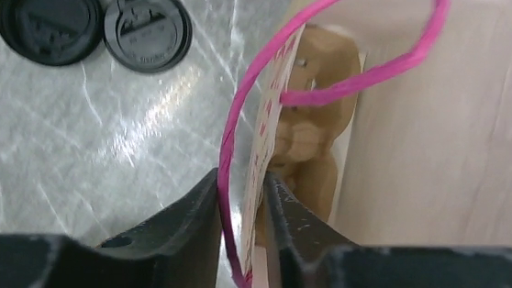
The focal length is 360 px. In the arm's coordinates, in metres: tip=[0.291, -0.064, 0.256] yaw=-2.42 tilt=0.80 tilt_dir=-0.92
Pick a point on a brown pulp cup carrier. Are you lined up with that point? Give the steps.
Brown pulp cup carrier: pixel (328, 55)
Going straight down, the gripper lands at: (237, 132)
Error right in the picture ≈ 0.084 m
Error up in the picture ≈ 0.078 m
Picture right, in the arm's axes = (cos(yaw), sin(yaw)) = (cos(-2.42), sin(-2.42)) = (-0.751, -0.661)
Picture up, in the arm's axes = (-sin(yaw), cos(yaw)) = (0.661, -0.751)
Move = error right · picture right + error up · picture up = 0.084 · (-0.751, -0.661) + 0.078 · (0.661, -0.751) = (-0.012, -0.114) m
Goal = tip + move = (0.291, -0.064) + (-0.012, -0.114) = (0.279, -0.178) m
Length of the move = √((-0.012)² + (-0.114)²) = 0.115 m
Lined up (within 0.02 m)? 0.115 ≥ 0.02, so no
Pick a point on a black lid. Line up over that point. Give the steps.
Black lid: pixel (49, 15)
Going straight down, the gripper lands at: (237, 132)
Error right in the picture ≈ -0.184 m
Error up in the picture ≈ 0.114 m
Picture right, in the arm's axes = (cos(yaw), sin(yaw)) = (cos(-2.42), sin(-2.42)) = (-0.751, -0.661)
Picture up, in the arm's axes = (-sin(yaw), cos(yaw)) = (0.661, -0.751)
Move = error right · picture right + error up · picture up = -0.184 · (-0.751, -0.661) + 0.114 · (0.661, -0.751) = (0.214, 0.036) m
Goal = tip + move = (0.291, -0.064) + (0.214, 0.036) = (0.505, -0.028) m
Length of the move = √(0.214² + 0.036²) = 0.217 m
Lined up before moving (within 0.02 m)? 0.217 ≥ 0.02, so no
